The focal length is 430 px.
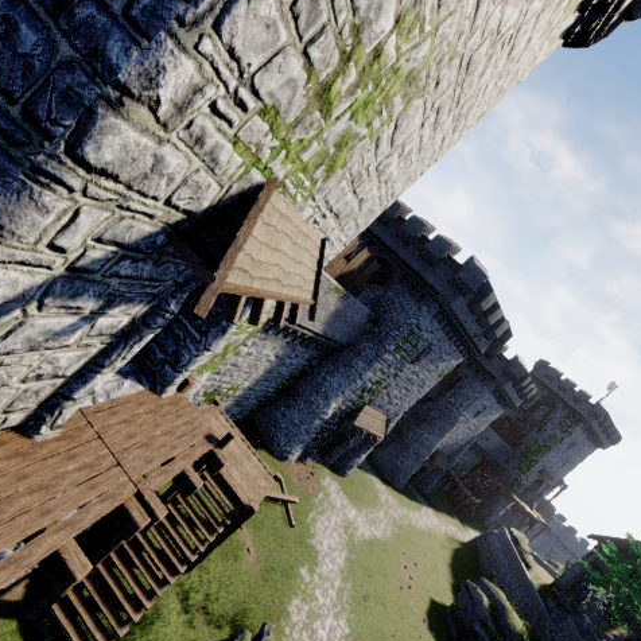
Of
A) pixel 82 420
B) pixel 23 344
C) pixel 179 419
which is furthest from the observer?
pixel 179 419

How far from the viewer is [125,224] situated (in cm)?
419

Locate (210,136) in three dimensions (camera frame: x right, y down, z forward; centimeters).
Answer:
(-105, -177, 399)

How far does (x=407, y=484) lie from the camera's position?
4835 centimetres

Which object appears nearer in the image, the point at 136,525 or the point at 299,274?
the point at 136,525

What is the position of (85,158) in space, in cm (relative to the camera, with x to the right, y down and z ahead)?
(-180, -125, 321)

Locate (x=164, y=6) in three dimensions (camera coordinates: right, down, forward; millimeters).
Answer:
(-1082, -2192, 2814)

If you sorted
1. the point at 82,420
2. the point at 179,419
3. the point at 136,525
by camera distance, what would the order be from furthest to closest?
the point at 179,419 > the point at 82,420 > the point at 136,525

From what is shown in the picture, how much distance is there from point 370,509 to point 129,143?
3521cm

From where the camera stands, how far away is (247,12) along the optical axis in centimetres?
308

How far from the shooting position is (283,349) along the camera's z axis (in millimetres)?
22750

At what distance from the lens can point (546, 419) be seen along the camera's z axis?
63.8m

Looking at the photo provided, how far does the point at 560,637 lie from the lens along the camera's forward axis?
29.4 meters

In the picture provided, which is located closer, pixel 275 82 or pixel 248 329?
pixel 275 82

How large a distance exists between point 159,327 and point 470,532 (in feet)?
186

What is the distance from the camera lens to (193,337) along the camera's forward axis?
9.55m

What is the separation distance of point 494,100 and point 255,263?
888 centimetres

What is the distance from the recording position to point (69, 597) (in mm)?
11396

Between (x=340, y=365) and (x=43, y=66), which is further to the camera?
(x=340, y=365)

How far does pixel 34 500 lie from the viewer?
19.0 ft

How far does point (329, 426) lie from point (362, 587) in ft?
29.6

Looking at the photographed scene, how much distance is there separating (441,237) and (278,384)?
1363 centimetres

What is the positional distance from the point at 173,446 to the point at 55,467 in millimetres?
2641
